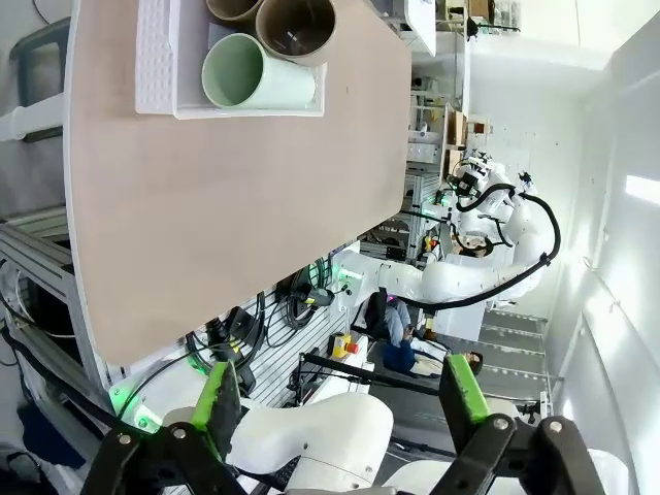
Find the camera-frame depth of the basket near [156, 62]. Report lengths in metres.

Approx. 0.278 m.

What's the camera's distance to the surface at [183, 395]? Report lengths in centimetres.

Approx. 56.1 cm.

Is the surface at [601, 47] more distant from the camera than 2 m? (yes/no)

Yes.

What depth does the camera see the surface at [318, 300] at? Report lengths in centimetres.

Approx. 103.5 cm.

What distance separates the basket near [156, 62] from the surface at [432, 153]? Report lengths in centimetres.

Approx. 315.2 cm.

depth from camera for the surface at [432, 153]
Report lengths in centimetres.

Approx. 315.6 cm.

